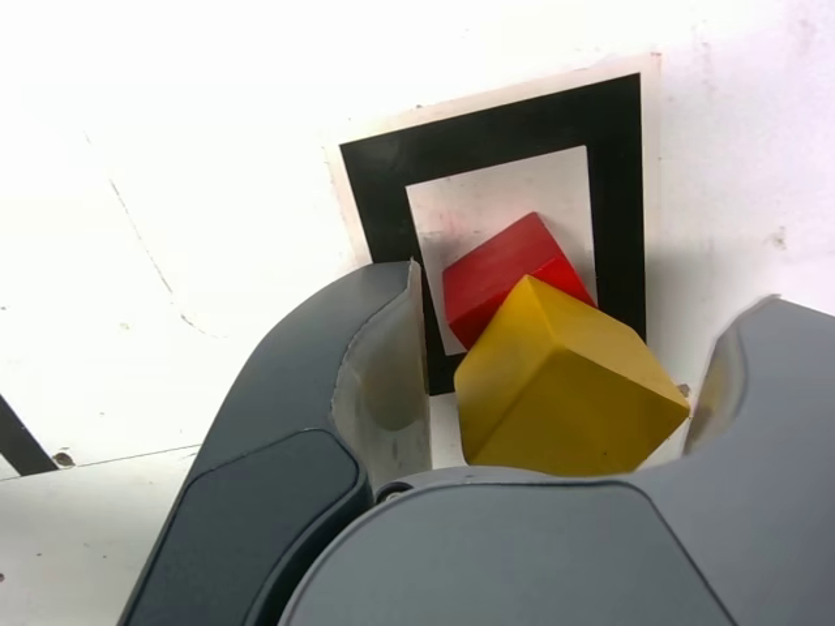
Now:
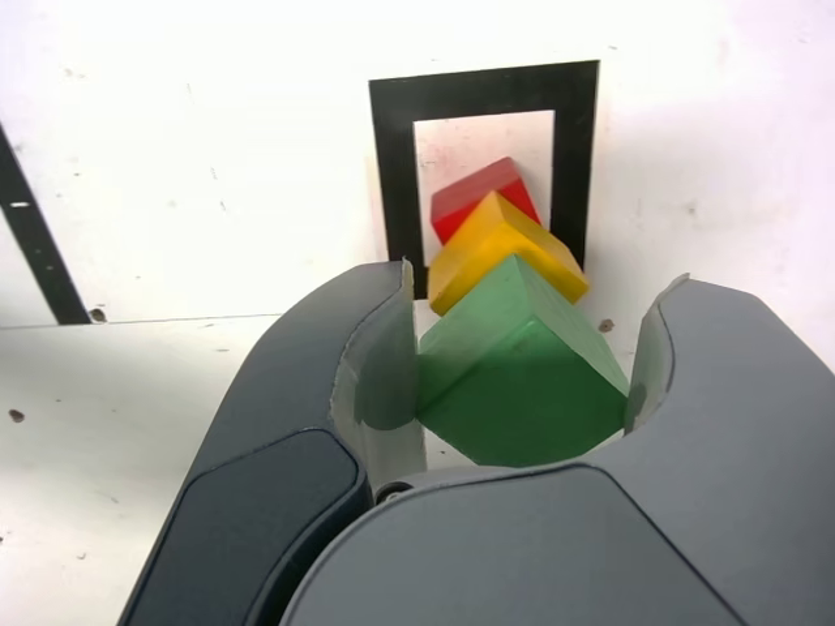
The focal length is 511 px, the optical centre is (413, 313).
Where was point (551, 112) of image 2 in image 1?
[582, 149]
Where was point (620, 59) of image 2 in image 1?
[667, 64]
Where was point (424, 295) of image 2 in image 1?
[451, 388]
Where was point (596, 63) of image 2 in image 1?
[637, 76]
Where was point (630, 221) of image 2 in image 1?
[700, 265]
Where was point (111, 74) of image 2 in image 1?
[15, 187]
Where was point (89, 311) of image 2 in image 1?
[52, 456]
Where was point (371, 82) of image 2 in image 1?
[342, 146]
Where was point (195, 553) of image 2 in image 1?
on the gripper
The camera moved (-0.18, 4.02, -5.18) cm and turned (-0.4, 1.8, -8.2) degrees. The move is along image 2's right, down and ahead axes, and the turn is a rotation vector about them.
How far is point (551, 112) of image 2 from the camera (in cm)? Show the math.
Match in image 1: (582, 149)
Lens distortion: small
With the camera's turn undone = (582, 149) rotated by (0.4, -1.8, 8.2) degrees = (586, 171)
Parallax in y = 171 - 112 = 59 px
Pixels from centre = 171 - 313 = -142 px
Depth = (focal length · move down - pixels from centre · move ahead) / parallax = (511 · 4.02 - (-142) · (-5.18)) / 59 = (2054.22 - 735.56) / 59 = 1318.66 / 59 = 22.4 cm
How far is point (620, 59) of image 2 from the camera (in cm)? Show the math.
Match in image 1: (667, 64)
Lens distortion: small
With the camera's turn undone = (667, 64) rotated by (0.4, -1.8, 8.2) degrees = (681, 101)
Parallax in x = 681 - 620 = 61 px
Pixels from centre = 681 - 413 = 268 px
Depth = (focal length · move right - pixels from centre · move ahead) / parallax = (511 · (-0.18) - 268 · (-5.18)) / 61 = (-91.98 - (-1388.24)) / 61 = 1296.26 / 61 = 21.3 cm
